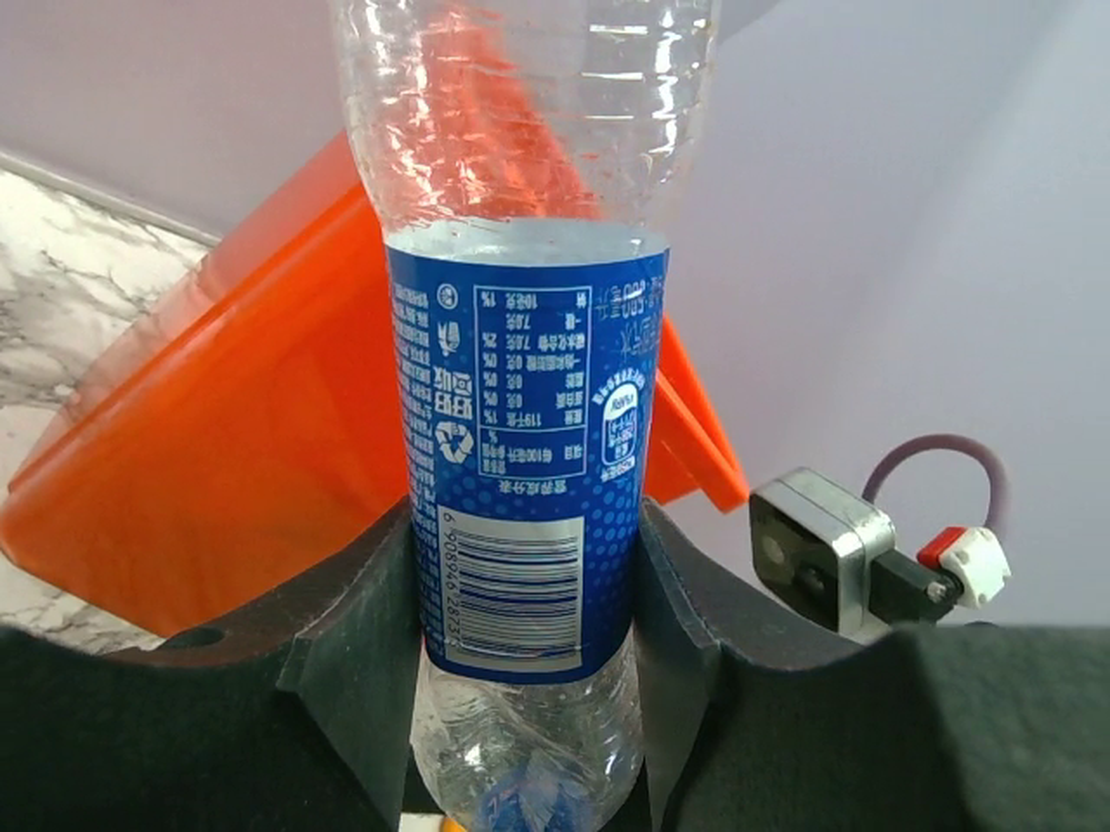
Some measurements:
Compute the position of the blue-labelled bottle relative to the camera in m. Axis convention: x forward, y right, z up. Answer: (0.094, -0.005, 0.041)
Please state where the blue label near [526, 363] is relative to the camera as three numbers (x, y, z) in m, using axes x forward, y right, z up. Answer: (0.100, -0.005, 0.009)
